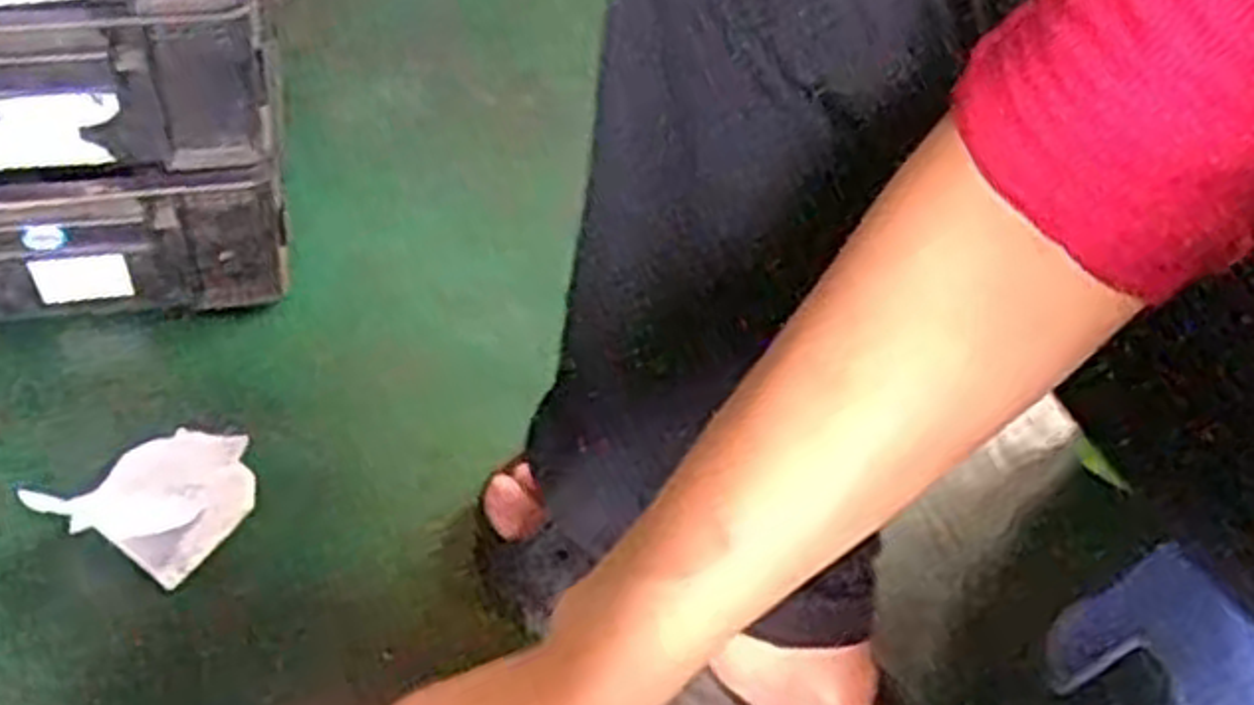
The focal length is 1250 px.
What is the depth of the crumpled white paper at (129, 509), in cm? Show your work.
Opposite edges: (36, 512), (243, 435)
Actual size ≈ 11.6 cm
Size in the image = √((243 − 36)² + (512 − 435)²) = 221 px
Distance = focal length × actual size / size in the image = 1250 × 11.6 / 221 = 65.6 cm
